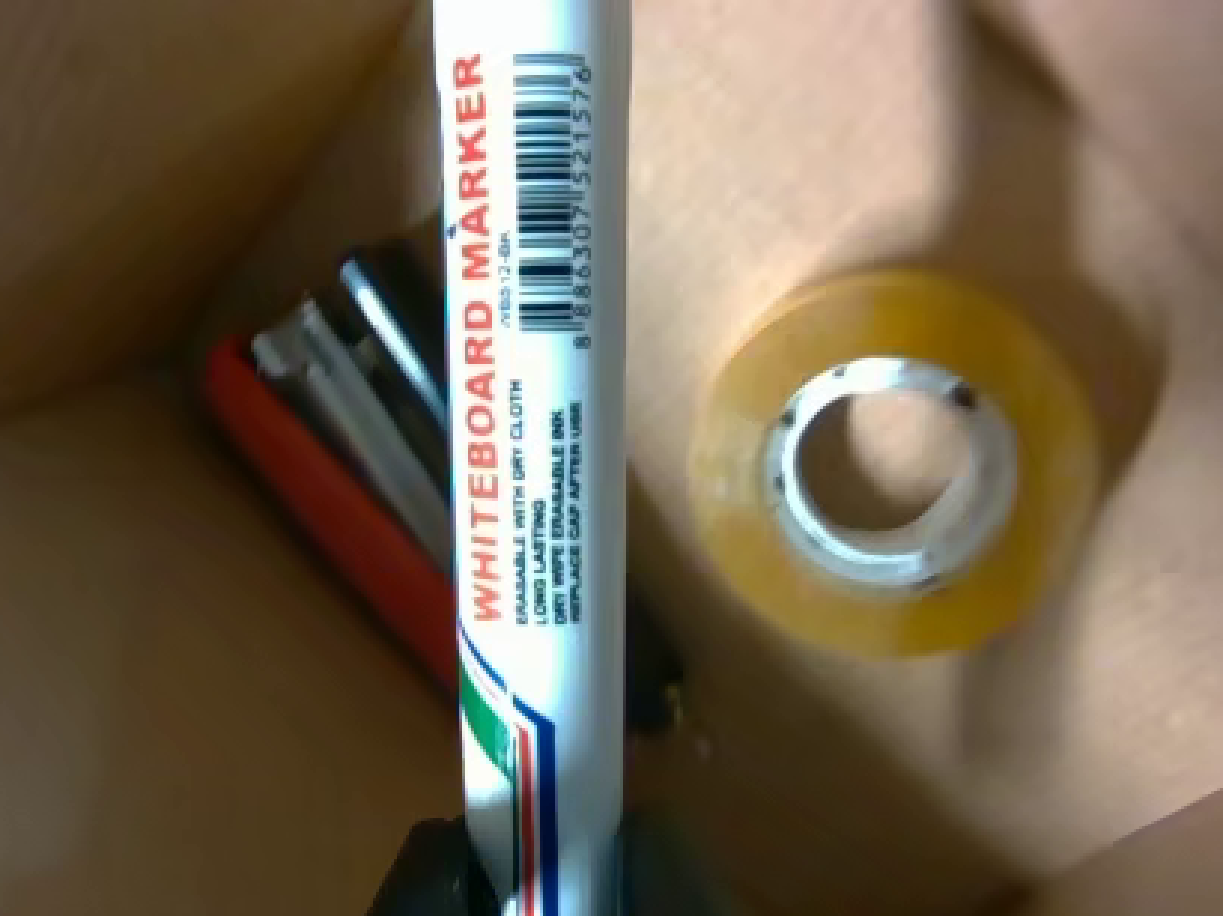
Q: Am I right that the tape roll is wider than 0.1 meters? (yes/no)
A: No.
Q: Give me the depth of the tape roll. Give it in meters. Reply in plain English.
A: Depth: 0.145 meters.
